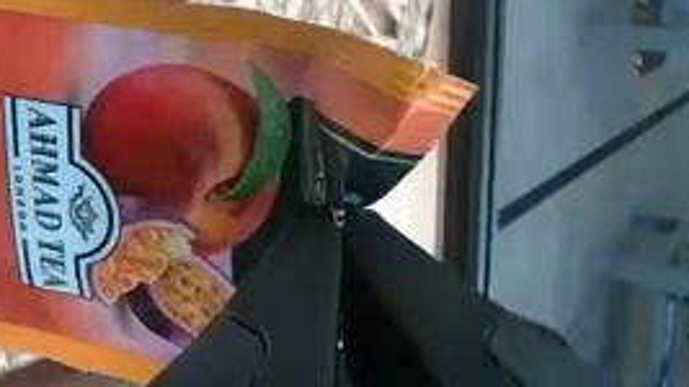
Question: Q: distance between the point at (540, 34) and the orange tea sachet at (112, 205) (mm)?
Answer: 2537 mm

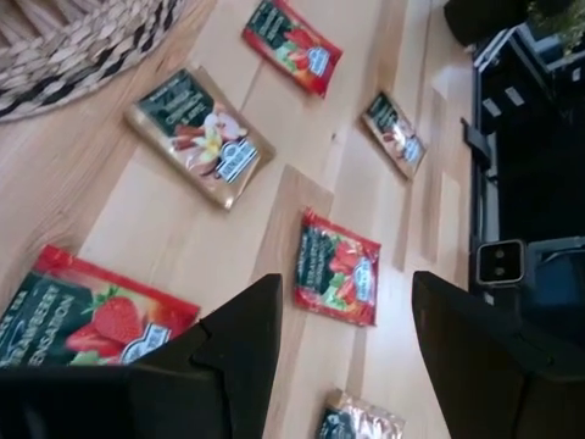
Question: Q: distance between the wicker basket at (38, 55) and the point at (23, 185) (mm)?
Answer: 64 mm

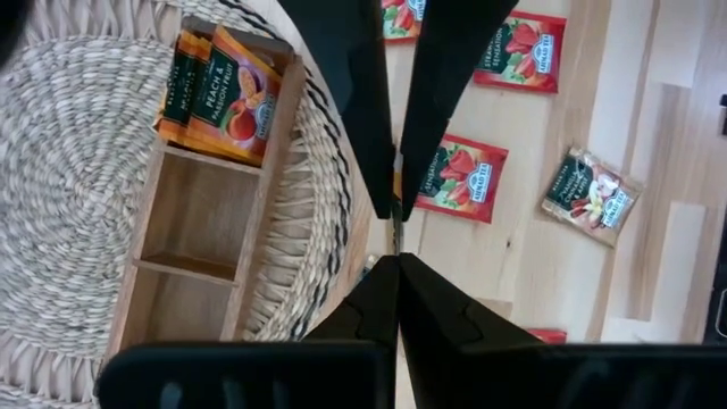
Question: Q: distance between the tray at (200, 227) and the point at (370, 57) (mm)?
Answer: 243 mm

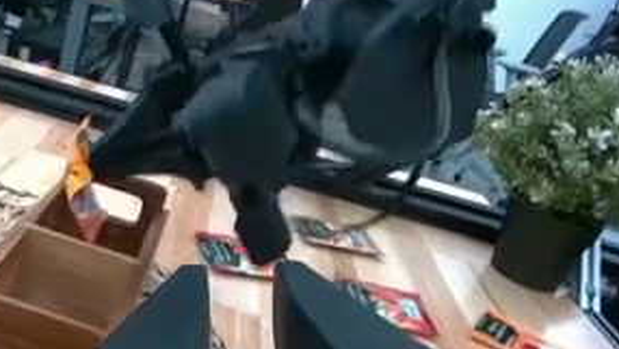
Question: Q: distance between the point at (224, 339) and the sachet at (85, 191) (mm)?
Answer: 129 mm

